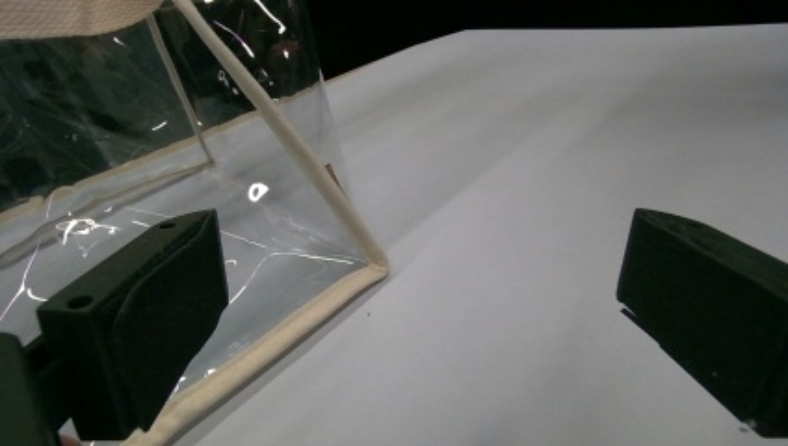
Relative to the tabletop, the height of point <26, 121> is 6.7 cm.
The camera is 13.4 cm above the tabletop.
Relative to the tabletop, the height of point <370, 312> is 0.0 cm.
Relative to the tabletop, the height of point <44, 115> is 6.9 cm.
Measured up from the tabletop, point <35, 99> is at 8.1 cm.
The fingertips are 6.5 cm off the tabletop.
